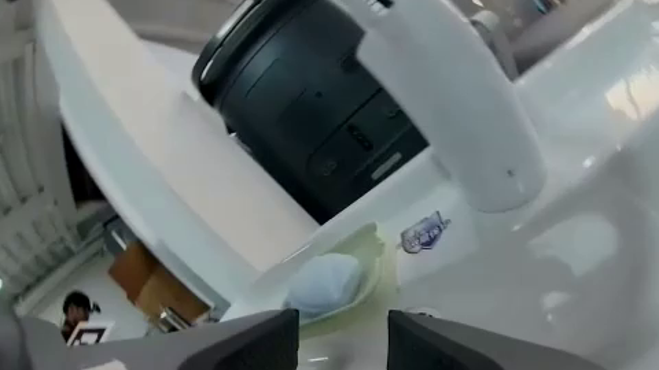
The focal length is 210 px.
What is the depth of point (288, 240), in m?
0.462
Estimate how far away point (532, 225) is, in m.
0.085
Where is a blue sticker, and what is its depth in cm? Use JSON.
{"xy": [426, 232], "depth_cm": 13.9}
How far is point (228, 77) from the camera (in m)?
0.484
